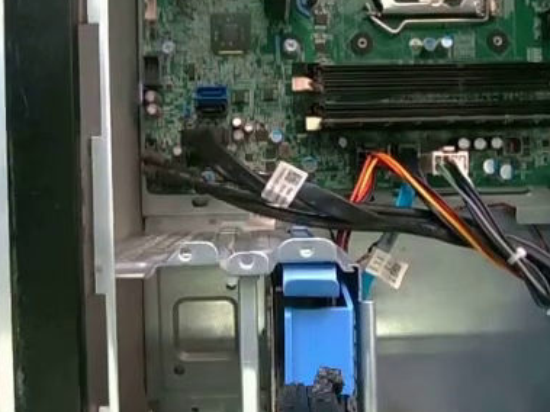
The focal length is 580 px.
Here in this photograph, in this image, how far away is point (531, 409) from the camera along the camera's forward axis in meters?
0.341

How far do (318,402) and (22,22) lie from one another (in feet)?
0.426

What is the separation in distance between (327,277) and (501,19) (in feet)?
0.720

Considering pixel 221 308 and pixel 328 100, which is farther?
pixel 221 308

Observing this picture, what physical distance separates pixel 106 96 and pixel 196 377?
0.213 m

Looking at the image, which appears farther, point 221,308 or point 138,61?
point 221,308

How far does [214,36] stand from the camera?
0.309 metres

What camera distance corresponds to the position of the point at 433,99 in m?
0.308

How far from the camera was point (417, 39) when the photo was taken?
312 mm

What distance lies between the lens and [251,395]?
0.585 ft

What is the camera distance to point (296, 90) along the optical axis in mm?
294

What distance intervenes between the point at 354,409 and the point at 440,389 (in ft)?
0.581

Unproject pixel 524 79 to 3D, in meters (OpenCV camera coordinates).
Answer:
(0.136, -0.069, 0.308)

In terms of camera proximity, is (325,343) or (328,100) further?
(328,100)

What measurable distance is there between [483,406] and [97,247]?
0.270 m

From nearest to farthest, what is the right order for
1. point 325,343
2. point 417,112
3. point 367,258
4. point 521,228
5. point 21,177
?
point 21,177 < point 325,343 < point 367,258 < point 417,112 < point 521,228

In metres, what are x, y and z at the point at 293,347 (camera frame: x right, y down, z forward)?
(0.006, 0.043, 0.175)

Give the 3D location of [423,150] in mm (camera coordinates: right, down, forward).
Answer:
(80, -31, 311)

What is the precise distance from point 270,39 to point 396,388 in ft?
0.696

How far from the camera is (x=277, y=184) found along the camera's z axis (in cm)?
24.4

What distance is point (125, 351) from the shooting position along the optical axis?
278 millimetres

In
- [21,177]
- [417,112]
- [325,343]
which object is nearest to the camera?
[21,177]

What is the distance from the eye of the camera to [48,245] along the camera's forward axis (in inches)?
6.10
